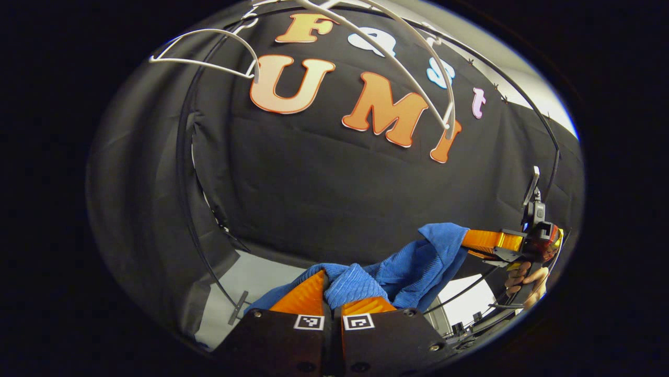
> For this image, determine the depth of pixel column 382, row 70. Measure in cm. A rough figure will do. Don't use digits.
Fifty-one centimetres
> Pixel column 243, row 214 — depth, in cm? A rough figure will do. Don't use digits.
Eighty-six centimetres
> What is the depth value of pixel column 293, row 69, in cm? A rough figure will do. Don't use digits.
Forty-nine centimetres
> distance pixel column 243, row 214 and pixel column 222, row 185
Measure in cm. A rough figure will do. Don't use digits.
Twenty-three centimetres
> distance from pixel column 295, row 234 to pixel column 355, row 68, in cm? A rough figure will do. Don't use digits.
One hundred two centimetres
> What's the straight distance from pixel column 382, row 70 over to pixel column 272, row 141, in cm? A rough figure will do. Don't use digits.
Sixty centimetres
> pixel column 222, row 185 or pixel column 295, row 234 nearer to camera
Pixel column 222, row 185
